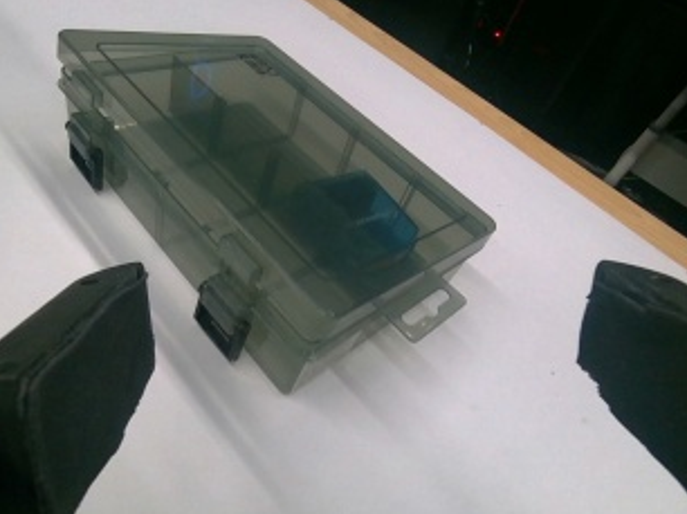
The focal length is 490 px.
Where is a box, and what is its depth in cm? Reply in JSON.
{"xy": [259, 194], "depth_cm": 27.2}
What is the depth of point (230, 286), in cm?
19.0
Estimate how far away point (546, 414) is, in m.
0.236
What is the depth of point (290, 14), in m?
0.492
